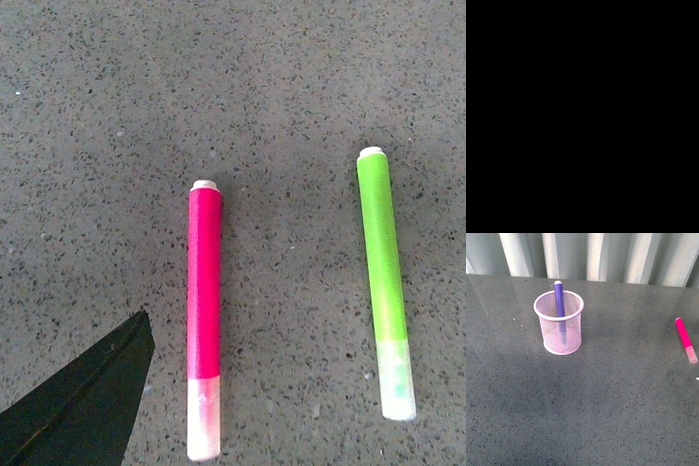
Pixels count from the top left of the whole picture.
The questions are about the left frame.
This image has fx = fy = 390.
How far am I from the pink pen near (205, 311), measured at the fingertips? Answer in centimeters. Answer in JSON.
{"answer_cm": 9}
